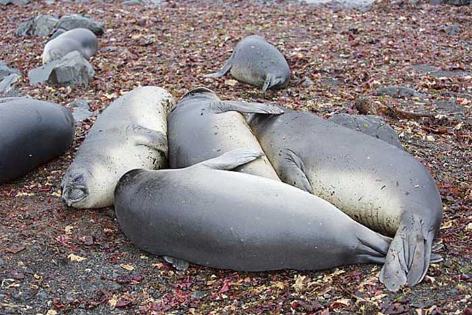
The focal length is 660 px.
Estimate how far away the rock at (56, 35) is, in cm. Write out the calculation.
Endpoints: (48, 39), (65, 30)
Physical size ≈ 33.3 cm
Size in the image = √((65 - 48)² + (39 - 30)²) = 19 px
Distance = focal length · physical size / size in the image = 660 · 33.3 / 19 = 1156.7 cm
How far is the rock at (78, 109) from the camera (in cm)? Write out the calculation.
Endpoints: (76, 99), (84, 120)
Physical size ≈ 25.3 cm
Size in the image = √((84 - 76)² + (120 - 99)²) = 22 px
Distance = focal length · physical size / size in the image = 660 · 25.3 / 22 = 759.0 cm
